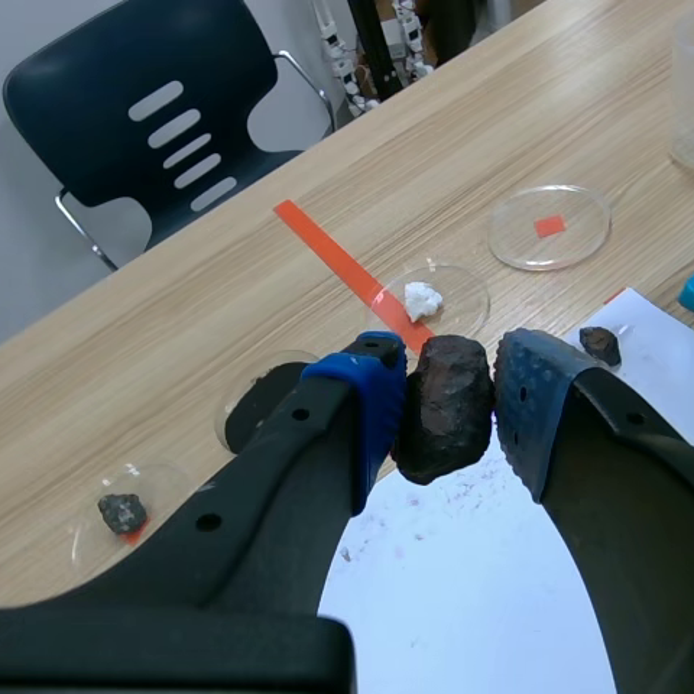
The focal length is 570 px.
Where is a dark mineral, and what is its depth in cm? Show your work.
Location: (444, 434)
Endpoints: (433, 481), (464, 338)
Span in pixels = sqrt((464 - 433)^2 + (481 - 338)^2) = 146 px
Actual span: about 3.7 cm
Depth = focal length * actual span / span in pixels = 570 * 3.7 / 146 = 14.4 cm
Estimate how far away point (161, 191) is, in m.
1.092
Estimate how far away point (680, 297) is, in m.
0.354
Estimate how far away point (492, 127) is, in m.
0.533
